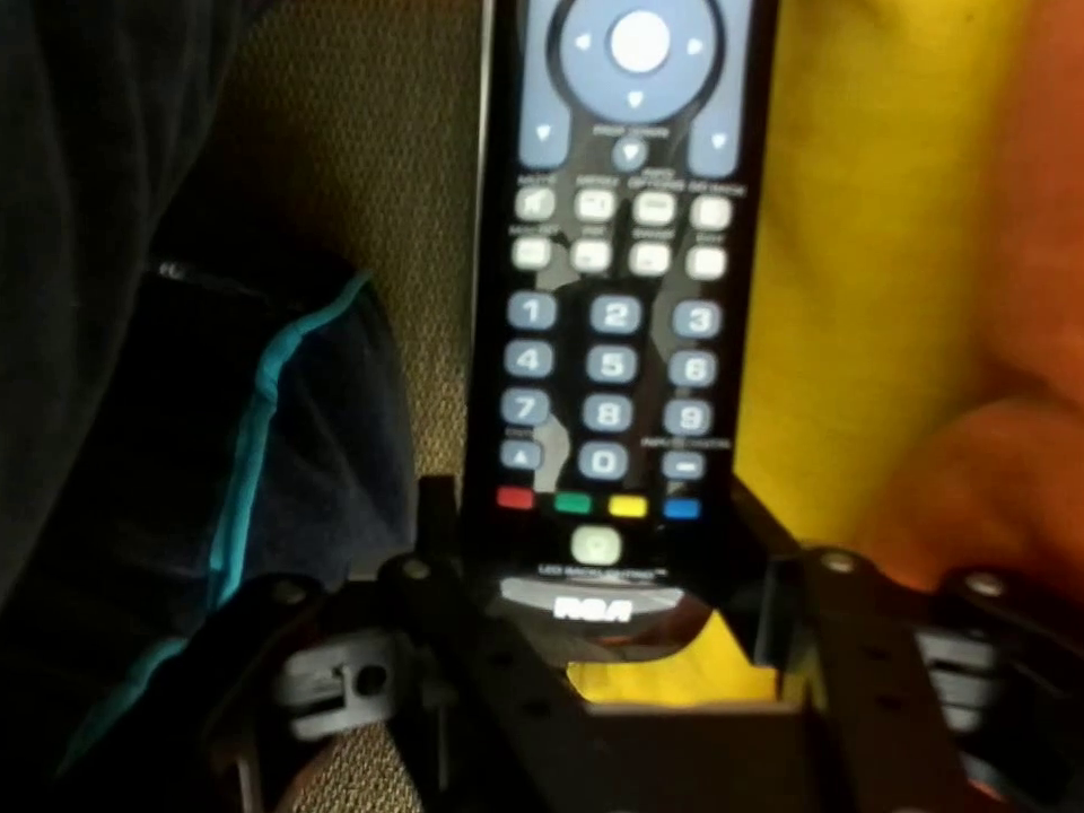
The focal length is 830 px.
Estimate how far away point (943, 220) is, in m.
0.16
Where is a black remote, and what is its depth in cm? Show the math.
Location: (626, 86)
Edges: (474, 305), (745, 319)
Span in pixels = √((745 - 474)² + (319 - 305)²) = 271 px
True span ≈ 4.8 cm
Distance from the camera = focal length × true span / span in pixels = 830 × 4.8 / 271 = 14.7 cm
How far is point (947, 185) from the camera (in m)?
0.16
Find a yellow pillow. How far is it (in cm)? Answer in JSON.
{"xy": [891, 66], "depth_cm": 16.5}
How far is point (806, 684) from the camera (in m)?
0.10
